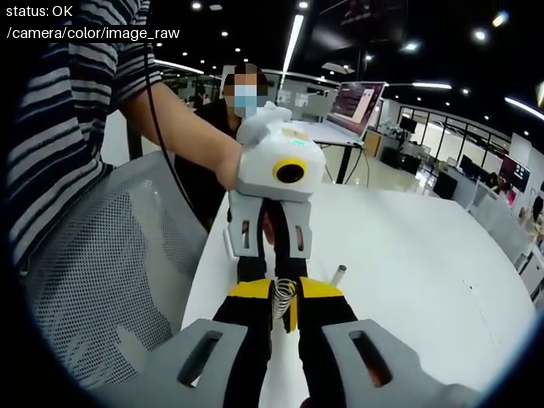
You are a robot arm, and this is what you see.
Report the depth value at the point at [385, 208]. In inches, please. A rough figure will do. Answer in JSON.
{"estimate_in": 20}

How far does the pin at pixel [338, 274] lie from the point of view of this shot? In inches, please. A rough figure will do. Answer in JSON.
{"estimate_in": 8}

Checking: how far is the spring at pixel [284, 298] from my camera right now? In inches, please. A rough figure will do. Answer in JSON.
{"estimate_in": 5}

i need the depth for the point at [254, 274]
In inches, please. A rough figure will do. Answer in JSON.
{"estimate_in": 5}

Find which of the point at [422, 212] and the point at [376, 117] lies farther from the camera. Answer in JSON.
{"estimate": "point at [376, 117]"}

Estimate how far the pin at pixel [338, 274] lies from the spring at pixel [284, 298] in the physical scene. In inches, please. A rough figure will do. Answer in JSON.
{"estimate_in": 5}

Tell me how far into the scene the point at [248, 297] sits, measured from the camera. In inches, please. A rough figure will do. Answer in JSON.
{"estimate_in": 3}

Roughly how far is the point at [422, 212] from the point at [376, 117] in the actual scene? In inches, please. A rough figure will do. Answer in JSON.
{"estimate_in": 230}

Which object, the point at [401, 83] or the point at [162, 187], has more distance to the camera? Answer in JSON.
{"estimate": "point at [401, 83]"}

